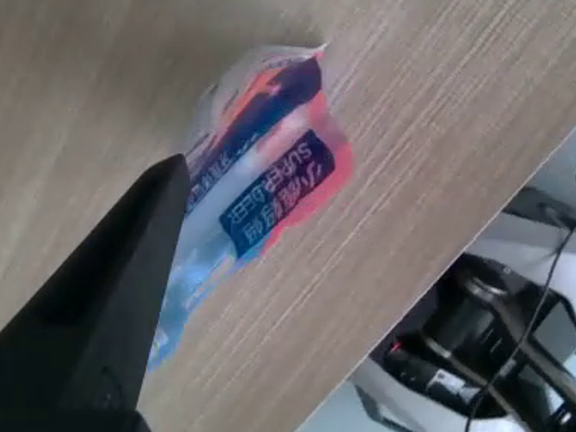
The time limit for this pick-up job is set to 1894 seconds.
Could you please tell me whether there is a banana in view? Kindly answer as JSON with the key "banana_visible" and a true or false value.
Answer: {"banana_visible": false}
what is distance between point (240, 350) and the pouch near (259, 180)
No need to be exact.
Answer: around 27 centimetres
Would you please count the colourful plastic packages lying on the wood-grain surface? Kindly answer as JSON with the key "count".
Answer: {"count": 1}
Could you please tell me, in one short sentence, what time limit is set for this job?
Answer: The time limit is set to 1894 seconds.
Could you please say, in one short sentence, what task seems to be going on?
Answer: A gripper seems to be reaching for a colourful plastic package to pick it up.
How far does point (362, 324) lie from the point of view of this shot? No need to be exact.
Answer: around 35 centimetres
How far does the camera sit from point (240, 350)? No need to be exact.
Answer: around 38 centimetres
How far into the scene is the pouch near (259, 180), counting from the camera? No need to be exact.
Answer: around 14 centimetres
